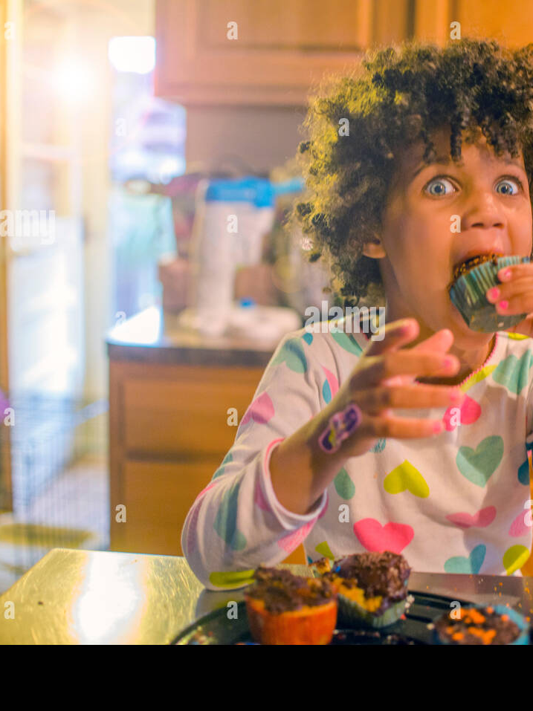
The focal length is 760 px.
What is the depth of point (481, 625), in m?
0.540
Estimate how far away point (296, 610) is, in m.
0.549
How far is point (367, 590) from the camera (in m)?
0.582
